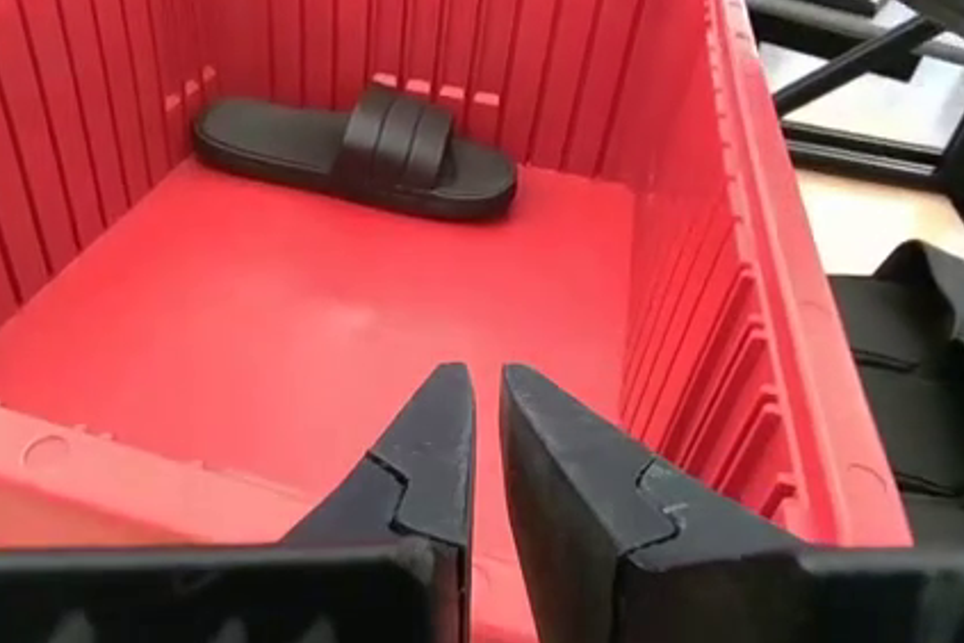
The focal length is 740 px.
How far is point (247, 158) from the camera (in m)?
0.614
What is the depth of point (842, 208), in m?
0.708
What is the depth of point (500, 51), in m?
0.632
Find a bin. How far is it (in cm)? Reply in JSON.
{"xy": [51, 338], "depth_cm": 45.9}
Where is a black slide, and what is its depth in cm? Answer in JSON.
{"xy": [384, 158], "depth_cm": 59.4}
